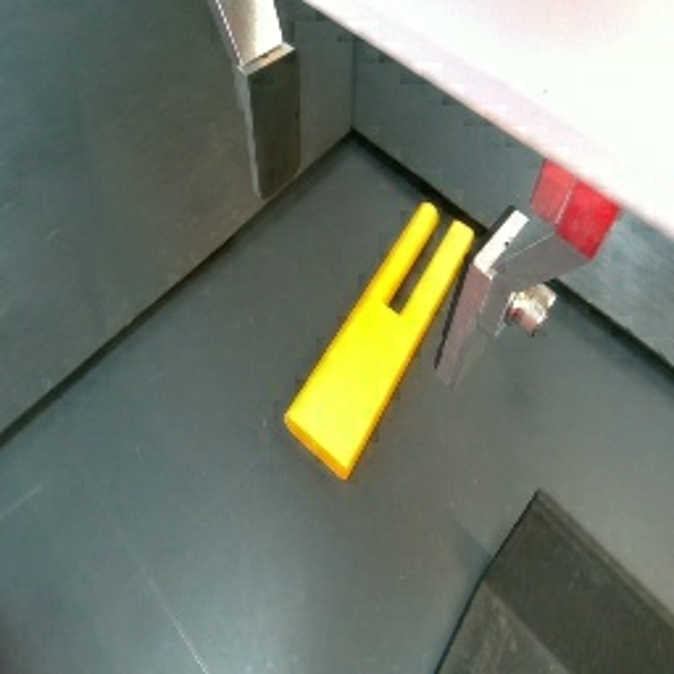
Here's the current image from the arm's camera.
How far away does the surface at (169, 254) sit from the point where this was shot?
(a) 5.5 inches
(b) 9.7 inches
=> (b) 9.7 inches
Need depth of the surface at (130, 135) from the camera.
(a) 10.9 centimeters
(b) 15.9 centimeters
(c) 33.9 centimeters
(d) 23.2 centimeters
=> (d) 23.2 centimeters
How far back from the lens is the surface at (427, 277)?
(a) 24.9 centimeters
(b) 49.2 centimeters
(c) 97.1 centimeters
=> (a) 24.9 centimeters
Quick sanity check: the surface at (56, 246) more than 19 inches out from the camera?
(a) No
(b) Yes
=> (a) No
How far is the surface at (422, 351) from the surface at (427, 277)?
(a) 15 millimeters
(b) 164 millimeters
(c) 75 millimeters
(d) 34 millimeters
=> (d) 34 millimeters
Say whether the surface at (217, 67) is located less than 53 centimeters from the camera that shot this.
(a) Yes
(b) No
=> (a) Yes
